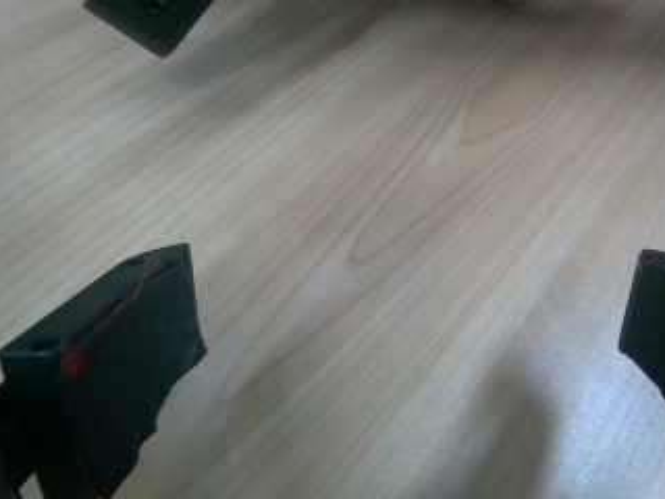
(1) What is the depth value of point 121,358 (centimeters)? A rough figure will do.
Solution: 7 centimeters
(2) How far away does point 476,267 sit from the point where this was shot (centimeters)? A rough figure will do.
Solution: 13 centimeters
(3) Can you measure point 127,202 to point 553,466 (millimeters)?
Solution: 138 millimeters
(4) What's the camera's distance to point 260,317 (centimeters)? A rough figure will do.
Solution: 12 centimeters
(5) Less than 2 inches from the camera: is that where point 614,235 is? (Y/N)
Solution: N
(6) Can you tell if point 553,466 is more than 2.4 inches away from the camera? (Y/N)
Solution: Y
